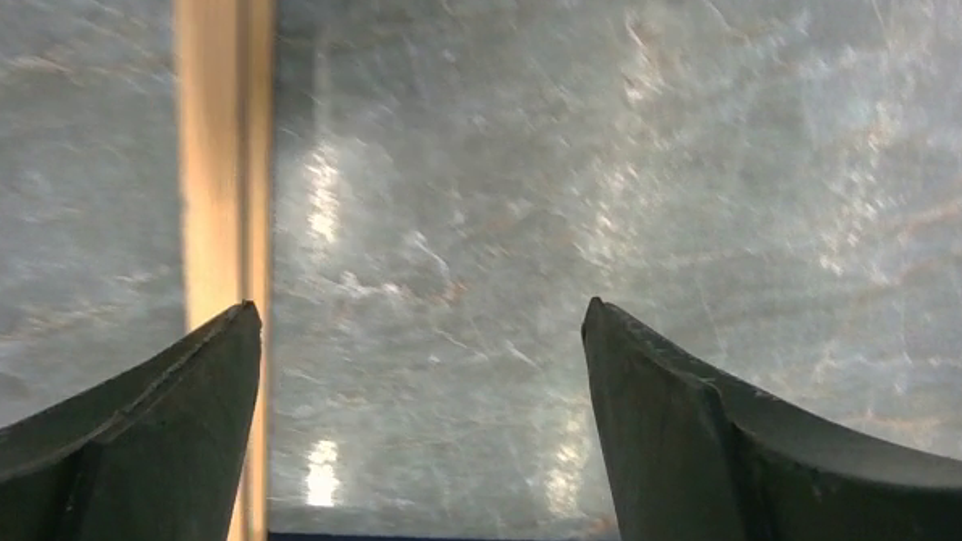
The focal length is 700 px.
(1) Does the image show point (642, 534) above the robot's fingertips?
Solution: no
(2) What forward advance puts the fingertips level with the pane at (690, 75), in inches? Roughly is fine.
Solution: 3 in
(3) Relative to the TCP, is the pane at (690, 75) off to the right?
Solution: yes
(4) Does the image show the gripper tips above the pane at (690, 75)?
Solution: no
